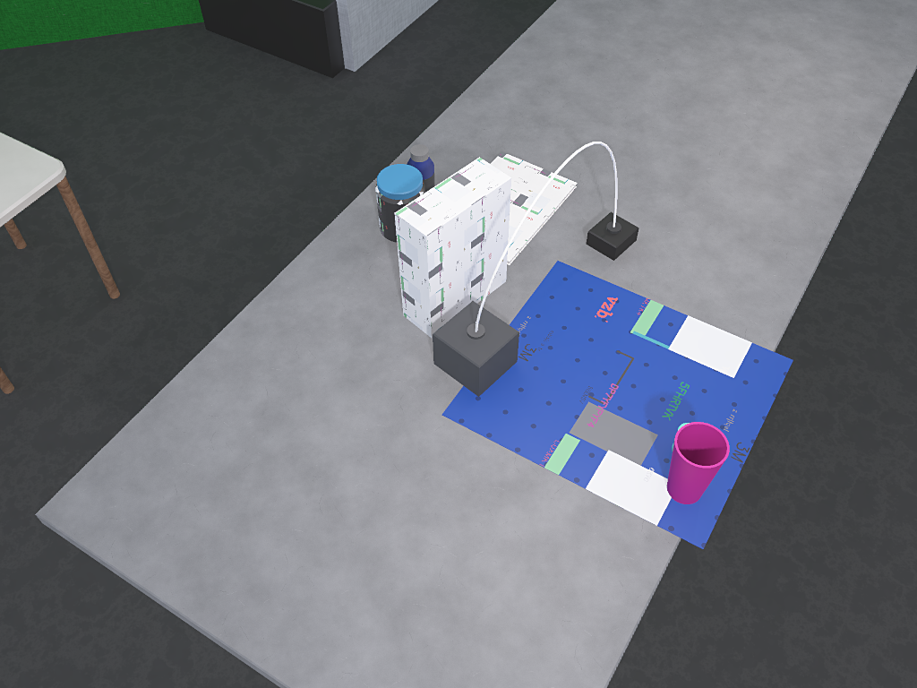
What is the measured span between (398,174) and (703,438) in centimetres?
63.4

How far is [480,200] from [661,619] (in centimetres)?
110.9

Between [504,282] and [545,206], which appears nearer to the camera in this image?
[504,282]

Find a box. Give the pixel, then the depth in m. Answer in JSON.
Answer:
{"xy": [453, 244], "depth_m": 1.222}

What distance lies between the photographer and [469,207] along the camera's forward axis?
1198mm

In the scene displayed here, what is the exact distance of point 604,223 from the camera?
56.57 inches

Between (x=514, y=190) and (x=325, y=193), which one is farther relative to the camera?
(x=325, y=193)

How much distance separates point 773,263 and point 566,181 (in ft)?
1.235

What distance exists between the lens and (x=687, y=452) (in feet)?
3.750

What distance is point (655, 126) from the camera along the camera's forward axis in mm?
1646

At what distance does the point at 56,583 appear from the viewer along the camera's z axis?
1.932 m

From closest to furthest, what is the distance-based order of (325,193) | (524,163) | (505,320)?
(505,320) → (524,163) → (325,193)

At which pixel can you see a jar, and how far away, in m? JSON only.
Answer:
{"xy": [396, 194], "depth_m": 1.372}

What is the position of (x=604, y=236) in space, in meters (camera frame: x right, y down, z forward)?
(0.237, -0.175, 1.419)

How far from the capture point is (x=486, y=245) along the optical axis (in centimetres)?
129.2

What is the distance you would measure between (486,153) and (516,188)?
4.63 inches

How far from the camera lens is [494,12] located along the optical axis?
335.6 cm

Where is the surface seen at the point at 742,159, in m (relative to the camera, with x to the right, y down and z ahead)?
(0.517, -0.336, 1.587)

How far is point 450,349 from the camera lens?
1.232m
